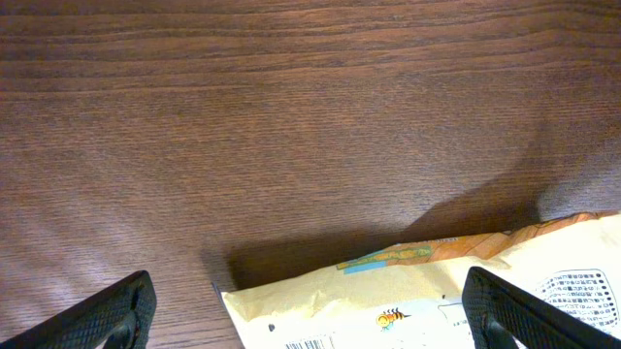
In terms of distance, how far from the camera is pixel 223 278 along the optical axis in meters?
0.18

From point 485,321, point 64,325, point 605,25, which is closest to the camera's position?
point 64,325

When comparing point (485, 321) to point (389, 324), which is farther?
point (389, 324)

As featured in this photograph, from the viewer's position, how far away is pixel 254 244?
6.95 inches

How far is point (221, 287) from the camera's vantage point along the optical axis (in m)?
0.18

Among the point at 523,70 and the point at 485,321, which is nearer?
the point at 485,321

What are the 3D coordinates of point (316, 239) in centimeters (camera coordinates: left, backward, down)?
(-0.3, -17.8, 3.6)

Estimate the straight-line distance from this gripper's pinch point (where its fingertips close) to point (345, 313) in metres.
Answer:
0.07

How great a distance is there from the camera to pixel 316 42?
0.477 feet

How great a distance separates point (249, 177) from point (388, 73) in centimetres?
8.7

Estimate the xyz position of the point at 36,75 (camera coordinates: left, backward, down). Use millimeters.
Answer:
(126, -142, -46)

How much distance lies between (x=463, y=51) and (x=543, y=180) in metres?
0.09

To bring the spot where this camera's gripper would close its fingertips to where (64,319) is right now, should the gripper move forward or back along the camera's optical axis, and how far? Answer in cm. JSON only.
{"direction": "back", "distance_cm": 3.1}

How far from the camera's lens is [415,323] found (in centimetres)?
15.6

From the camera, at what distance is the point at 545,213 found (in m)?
0.18

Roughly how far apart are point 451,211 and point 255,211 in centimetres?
11.0

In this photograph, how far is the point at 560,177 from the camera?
0.18m

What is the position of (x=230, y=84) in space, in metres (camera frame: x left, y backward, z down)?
(0.038, -0.149, -0.043)

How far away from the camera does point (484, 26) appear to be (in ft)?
0.49

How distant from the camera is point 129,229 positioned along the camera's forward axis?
0.17m

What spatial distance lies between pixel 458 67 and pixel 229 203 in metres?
0.14

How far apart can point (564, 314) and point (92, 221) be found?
0.649 ft

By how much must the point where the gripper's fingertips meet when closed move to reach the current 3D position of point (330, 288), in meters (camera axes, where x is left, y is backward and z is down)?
(-0.011, -0.066, 0.024)

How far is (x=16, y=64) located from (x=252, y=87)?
0.10 metres

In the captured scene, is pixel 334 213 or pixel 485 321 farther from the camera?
pixel 334 213

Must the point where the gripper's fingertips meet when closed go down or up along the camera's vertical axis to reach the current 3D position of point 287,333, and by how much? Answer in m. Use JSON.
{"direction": "down", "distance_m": 0.045}

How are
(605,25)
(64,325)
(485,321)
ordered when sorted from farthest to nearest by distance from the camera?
(605,25) → (485,321) → (64,325)
